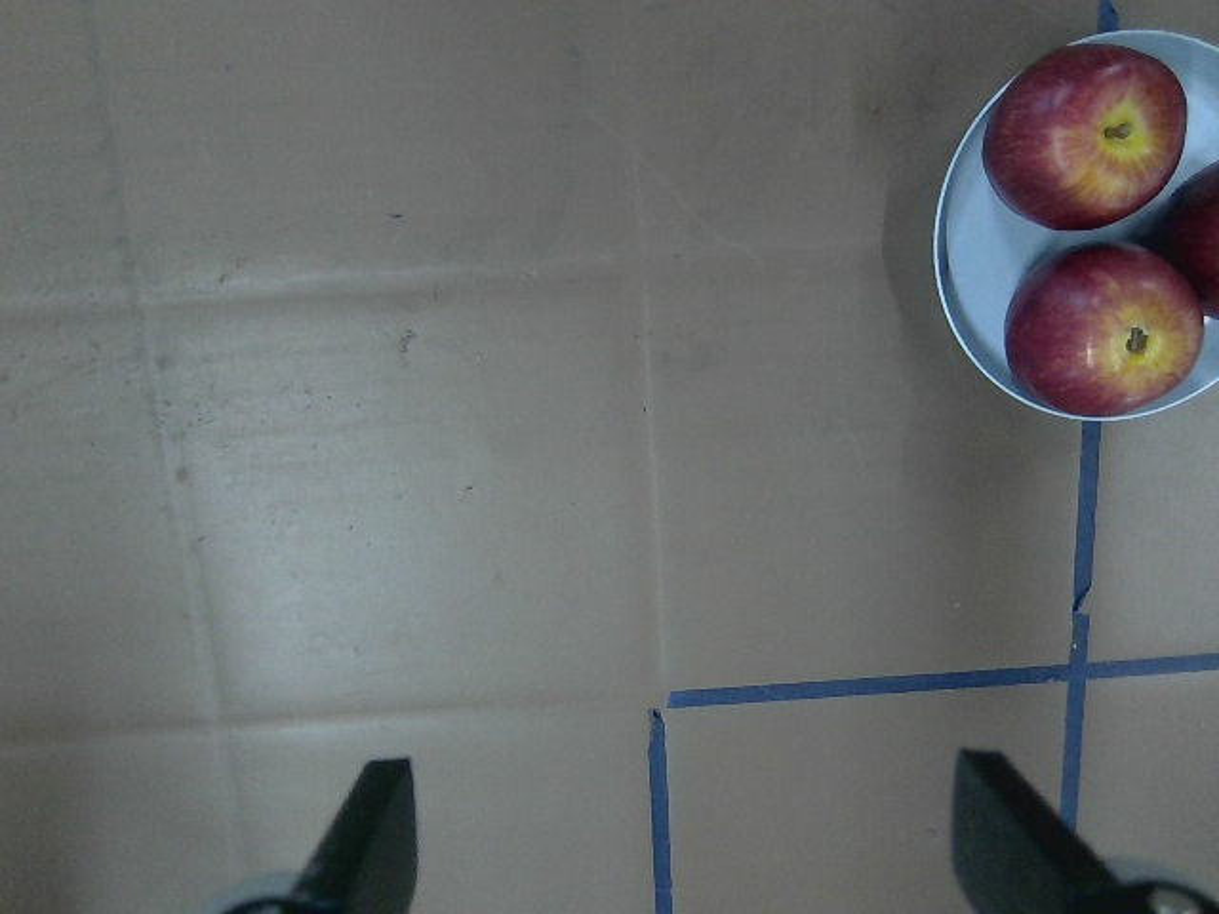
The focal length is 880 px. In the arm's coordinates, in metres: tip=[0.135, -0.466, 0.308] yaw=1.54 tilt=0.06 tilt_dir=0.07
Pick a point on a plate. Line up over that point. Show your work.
Plate: at (987, 246)
Spot straight below the gripper: (634, 481)
Error right in the picture ~ 0.176 m
Error up in the picture ~ 0.117 m
Picture right, in the arm's axes = (cos(yaw), sin(yaw)) = (cos(1.54), sin(1.54)) = (0.031, 1.000)
Picture up, in the arm's axes = (-sin(yaw), cos(yaw)) = (-1.000, 0.031)
Move = error right * picture right + error up * picture up = 0.176 * (0.031, 1.000) + 0.117 * (-1.000, 0.031) = (-0.112, 0.180) m
Target = tip + move = (0.135, -0.466) + (-0.112, 0.180) = (0.023, -0.286) m
Length of the move = sqrt((-0.112)**2 + 0.180**2) = 0.212 m
Lined up before moving (within 0.02 m)? 0.212 >= 0.02, so no
